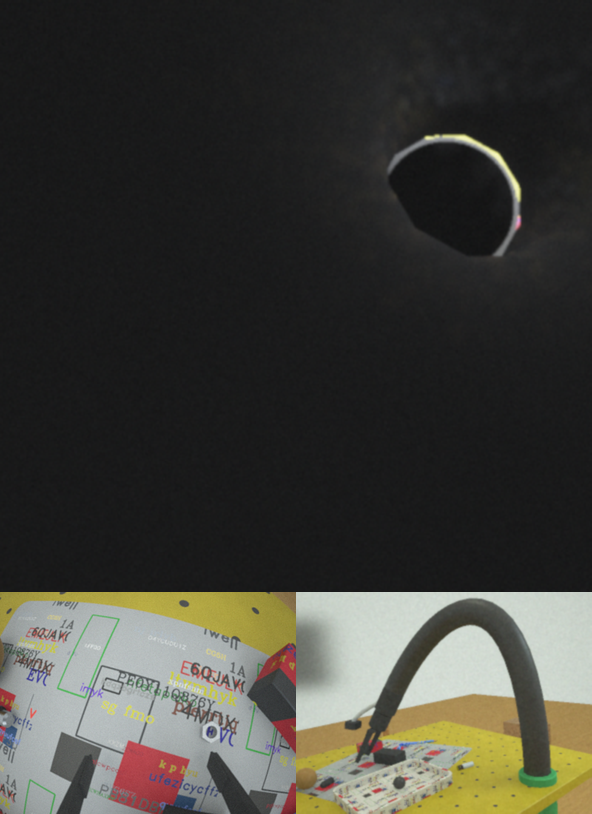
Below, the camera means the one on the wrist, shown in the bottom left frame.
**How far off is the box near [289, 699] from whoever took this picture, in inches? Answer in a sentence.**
The box near [289, 699] appears at a camera distance of 3.4 in.

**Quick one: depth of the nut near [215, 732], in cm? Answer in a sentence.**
The camera sees the nut near [215, 732] at a depth of 11.2 cm.

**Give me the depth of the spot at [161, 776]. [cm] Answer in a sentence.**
In this image, the depth of the spot at [161, 776] is roughly 11.0 cm.

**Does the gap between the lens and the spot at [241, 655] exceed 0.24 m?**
no

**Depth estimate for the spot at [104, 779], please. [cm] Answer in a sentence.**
From where the picture was taken, the spot at [104, 779] is about 10.9 cm away.

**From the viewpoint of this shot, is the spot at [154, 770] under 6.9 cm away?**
no

